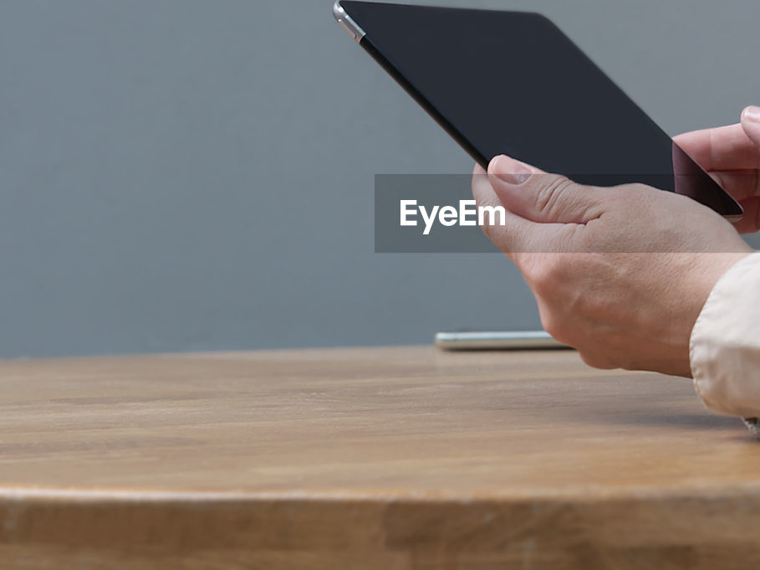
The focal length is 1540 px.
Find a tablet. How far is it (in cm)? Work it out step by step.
Pixel: (523, 96)
Opposite edges: (337, 3), (742, 212)
Span in pixels = sqrt((742 - 337)^2 + (212 - 3)^2) = 456 px
True span: about 22.0 cm
Depth = focal length * true span / span in pixels = 1540 * 22.0 / 456 = 74.3 cm
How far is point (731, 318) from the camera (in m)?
0.580
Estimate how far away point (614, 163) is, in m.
0.755
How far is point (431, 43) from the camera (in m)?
0.727
